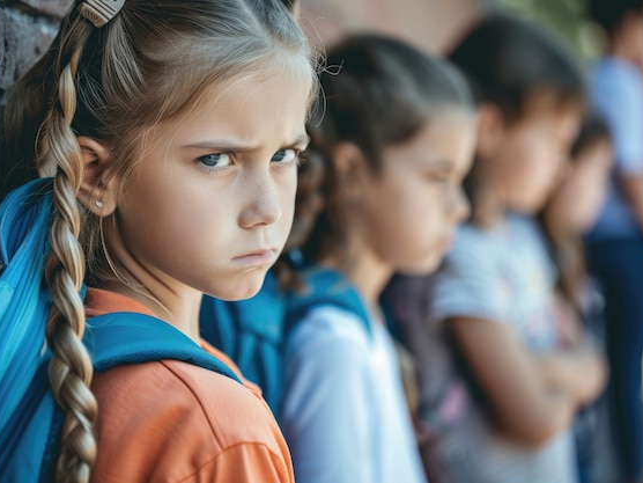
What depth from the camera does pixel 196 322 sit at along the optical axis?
1.38 metres

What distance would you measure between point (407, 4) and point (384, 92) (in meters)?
2.55

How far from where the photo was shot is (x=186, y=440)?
1050mm

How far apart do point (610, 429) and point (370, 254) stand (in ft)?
8.13

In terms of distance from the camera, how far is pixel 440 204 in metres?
2.21

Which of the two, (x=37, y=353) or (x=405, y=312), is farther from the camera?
(x=405, y=312)

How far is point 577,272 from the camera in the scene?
3558 millimetres

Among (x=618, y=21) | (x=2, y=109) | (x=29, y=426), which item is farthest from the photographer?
(x=618, y=21)

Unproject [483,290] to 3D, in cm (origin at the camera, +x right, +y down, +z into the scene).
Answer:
(50, 15, 273)

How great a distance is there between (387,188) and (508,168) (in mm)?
966

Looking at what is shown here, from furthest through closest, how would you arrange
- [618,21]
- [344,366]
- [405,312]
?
[618,21] > [405,312] > [344,366]

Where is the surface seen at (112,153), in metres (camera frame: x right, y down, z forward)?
(-0.28, -0.12, 1.19)

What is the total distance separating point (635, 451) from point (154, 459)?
11.6 feet

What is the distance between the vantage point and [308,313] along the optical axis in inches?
77.0

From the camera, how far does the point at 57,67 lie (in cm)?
117

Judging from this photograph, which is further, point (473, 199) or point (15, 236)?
point (473, 199)

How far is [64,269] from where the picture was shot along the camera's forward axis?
43.4 inches

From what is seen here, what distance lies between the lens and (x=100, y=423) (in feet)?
3.49

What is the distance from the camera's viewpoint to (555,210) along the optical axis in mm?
3539

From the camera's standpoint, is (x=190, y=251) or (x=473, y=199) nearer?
(x=190, y=251)

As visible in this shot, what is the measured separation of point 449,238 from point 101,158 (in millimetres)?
1272

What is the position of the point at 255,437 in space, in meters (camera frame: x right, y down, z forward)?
(-0.08, 0.24, 1.10)

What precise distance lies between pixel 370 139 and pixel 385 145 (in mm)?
43
